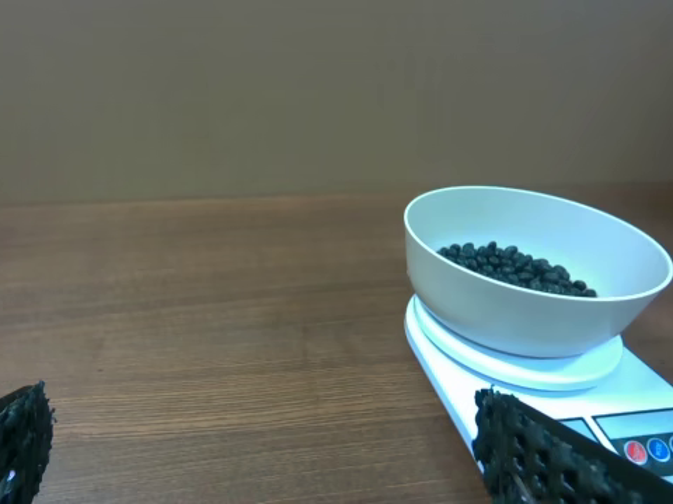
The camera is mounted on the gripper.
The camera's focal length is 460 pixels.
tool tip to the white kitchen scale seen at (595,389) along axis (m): 0.154
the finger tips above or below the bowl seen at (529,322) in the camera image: below
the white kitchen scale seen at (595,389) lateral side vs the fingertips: right
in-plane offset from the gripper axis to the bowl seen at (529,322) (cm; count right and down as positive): 15.1, 8.2
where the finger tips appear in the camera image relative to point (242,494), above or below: above
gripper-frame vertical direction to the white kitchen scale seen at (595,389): down
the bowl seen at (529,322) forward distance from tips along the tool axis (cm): 15.1
